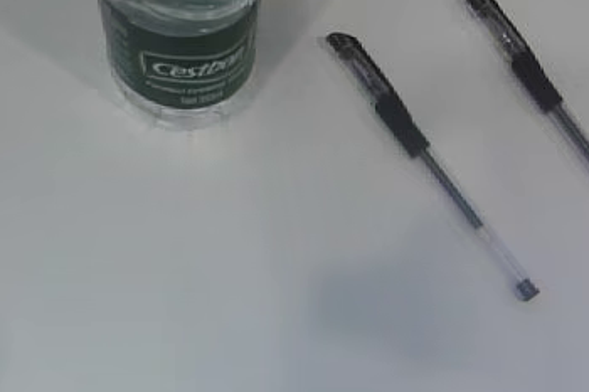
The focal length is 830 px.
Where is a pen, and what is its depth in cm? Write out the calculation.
Position in the image: (379, 91)
Endpoints: (336, 32), (528, 300)
Apparent size = sqrt((528 - 336)**2 + (300 - 32)**2) = 330 px
Actual size ~ 15.0 cm
Depth = focal length * actual size / apparent size = 830 * 15.0 / 330 = 37.7 cm
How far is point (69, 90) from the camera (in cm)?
35.5
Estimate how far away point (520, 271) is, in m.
0.371
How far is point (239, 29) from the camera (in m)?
0.298
